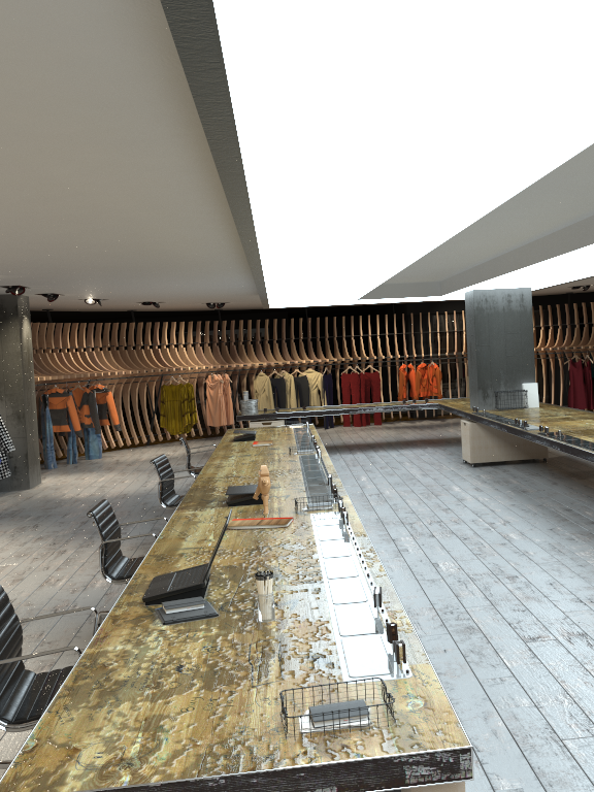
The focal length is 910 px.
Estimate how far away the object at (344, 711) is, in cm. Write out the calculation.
Opposite edges: (280, 711), (393, 701)
Real size ≈ 31.1 cm
Apparent size = √((393 - 280)² + (711 - 701)²) = 113 px
Depth = focal length × real size / apparent size = 910 × 31.1 / 113 = 250.5 cm
